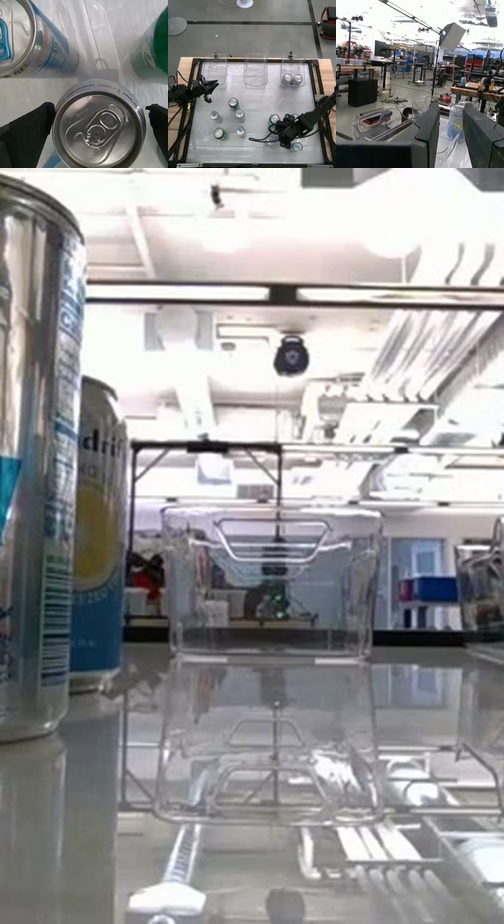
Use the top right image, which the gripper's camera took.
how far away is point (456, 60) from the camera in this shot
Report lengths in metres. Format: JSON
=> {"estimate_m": 5.165}
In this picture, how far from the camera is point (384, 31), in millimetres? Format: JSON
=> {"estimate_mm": 5630}
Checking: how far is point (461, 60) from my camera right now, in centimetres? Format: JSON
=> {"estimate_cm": 507.6}
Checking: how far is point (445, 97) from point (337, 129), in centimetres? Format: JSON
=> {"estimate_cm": 200.9}
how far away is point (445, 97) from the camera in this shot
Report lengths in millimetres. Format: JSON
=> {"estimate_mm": 3244}
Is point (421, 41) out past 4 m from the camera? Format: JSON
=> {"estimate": true}
